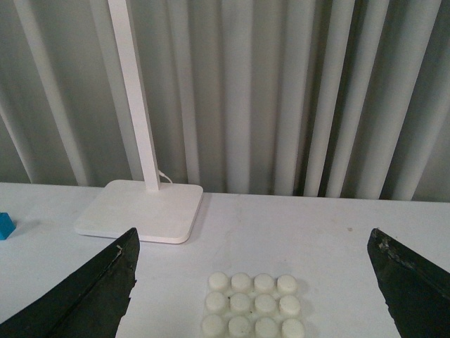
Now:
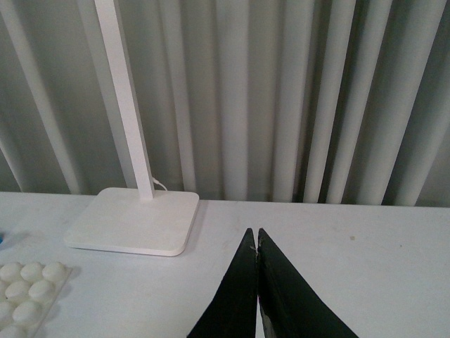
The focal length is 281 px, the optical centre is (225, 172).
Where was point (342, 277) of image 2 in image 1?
[339, 265]
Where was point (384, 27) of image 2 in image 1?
[381, 27]
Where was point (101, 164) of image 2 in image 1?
[109, 158]
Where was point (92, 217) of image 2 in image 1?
[101, 207]
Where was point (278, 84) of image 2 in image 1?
[280, 81]
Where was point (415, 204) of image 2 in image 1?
[411, 199]
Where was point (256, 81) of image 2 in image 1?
[259, 78]
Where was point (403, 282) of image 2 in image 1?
hidden
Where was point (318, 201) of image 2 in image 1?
[318, 194]
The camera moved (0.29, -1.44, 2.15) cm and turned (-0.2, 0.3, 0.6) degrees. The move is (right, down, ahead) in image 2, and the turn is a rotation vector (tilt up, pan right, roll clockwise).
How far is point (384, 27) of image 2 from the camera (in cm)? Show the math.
Match in image 1: (381, 27)
Lens distortion: small
With the camera's turn undone = (381, 27) rotated by (0.2, -0.3, -0.6) degrees = (378, 25)
Shift in x = 378 - 384 = -6 px, too small to triangulate
Depth: about 40.1 cm
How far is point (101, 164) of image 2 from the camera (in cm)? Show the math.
Match in image 1: (109, 158)
Lens distortion: small
With the camera's turn undone = (109, 158) rotated by (0.2, -0.3, -0.6) degrees = (107, 158)
Shift in x = 107 - 101 = 6 px, too small to triangulate
Depth: about 61.8 cm
